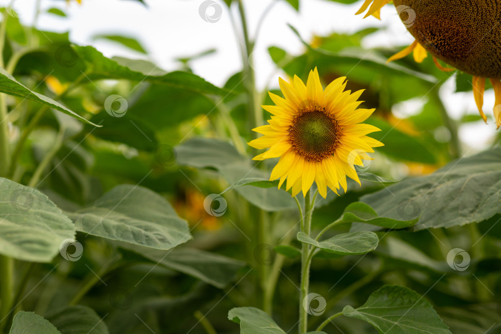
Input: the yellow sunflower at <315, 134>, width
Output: 4.9 inches
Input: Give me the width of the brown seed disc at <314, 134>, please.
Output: 2.1 inches
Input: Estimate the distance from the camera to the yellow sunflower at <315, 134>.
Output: 24.7 inches
